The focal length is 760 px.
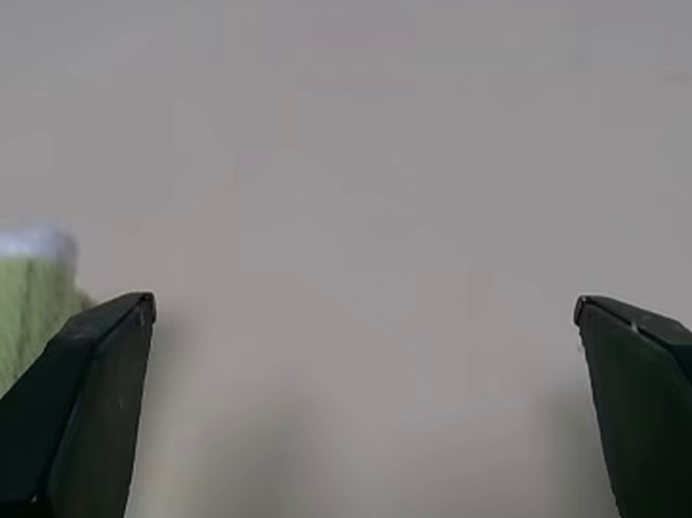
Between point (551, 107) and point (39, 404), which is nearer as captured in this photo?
point (39, 404)

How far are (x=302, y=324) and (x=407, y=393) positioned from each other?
0.038m

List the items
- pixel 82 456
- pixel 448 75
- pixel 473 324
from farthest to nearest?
pixel 448 75 → pixel 473 324 → pixel 82 456

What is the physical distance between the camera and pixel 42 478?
73 mm

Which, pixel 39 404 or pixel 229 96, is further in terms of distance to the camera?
pixel 229 96

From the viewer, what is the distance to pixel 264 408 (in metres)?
0.188

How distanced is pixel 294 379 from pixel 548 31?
0.164 m

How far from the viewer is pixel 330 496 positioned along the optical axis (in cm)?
16.7

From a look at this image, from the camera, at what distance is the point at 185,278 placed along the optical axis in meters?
0.227

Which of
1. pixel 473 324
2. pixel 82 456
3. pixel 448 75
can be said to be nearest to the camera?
pixel 82 456

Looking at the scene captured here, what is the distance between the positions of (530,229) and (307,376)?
73mm

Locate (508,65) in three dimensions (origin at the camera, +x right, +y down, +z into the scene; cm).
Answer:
(5.6, -6.7, 26.5)

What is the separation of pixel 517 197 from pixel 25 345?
0.451 ft

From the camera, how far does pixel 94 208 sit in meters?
0.265

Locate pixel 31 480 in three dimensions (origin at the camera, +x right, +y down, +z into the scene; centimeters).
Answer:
(-3.1, 2.2, 7.2)

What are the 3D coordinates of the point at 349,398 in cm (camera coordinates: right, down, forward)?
(0.0, 3.4, 18.4)

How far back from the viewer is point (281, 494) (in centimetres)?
17.0

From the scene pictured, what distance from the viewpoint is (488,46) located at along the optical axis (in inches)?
10.86

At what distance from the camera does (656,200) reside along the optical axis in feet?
0.675

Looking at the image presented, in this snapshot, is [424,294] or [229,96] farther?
[229,96]

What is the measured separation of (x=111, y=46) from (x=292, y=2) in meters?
0.091

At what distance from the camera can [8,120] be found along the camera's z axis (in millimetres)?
327

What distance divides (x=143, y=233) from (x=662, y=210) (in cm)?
15.7
